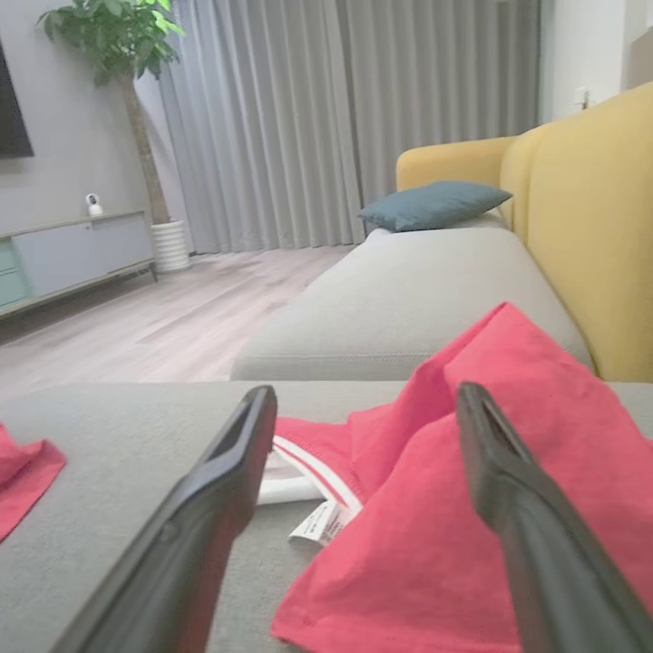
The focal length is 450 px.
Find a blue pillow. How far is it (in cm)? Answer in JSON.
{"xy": [437, 205], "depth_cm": 165.9}
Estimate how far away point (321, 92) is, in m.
3.44
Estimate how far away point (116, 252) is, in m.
2.80
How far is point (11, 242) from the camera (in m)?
2.14
